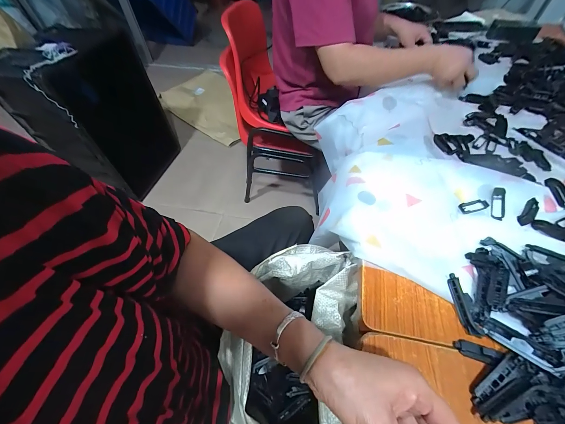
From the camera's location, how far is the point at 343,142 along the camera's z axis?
60.0cm

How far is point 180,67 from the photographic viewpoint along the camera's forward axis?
1.92m

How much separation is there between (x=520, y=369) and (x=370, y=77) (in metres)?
0.62

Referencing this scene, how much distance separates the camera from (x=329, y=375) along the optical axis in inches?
8.62

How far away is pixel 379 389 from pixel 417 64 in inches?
27.04

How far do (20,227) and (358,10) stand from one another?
2.368ft

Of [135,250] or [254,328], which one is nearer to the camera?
[135,250]

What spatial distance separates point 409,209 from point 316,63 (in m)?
0.45

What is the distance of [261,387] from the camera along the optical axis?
1.601 feet

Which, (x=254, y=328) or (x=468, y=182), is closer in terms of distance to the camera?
(x=254, y=328)

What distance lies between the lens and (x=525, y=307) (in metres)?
0.31

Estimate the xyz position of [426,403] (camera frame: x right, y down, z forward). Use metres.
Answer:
(0.119, 0.158, 0.210)

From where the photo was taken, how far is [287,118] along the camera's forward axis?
2.621 feet

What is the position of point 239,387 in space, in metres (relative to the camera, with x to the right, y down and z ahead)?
(-0.062, 0.254, 0.368)

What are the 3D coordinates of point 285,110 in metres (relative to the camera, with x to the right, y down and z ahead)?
(0.008, -0.338, 0.844)

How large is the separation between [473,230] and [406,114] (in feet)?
0.92

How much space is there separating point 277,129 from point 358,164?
464mm

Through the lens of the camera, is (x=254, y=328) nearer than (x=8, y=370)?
No

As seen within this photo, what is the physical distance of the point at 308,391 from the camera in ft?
1.63

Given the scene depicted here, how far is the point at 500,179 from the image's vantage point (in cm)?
42.5

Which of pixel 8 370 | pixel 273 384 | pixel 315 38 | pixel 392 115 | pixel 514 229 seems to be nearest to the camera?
pixel 8 370

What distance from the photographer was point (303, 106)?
756mm

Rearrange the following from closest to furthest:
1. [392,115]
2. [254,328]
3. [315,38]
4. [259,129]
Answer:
[254,328], [392,115], [315,38], [259,129]
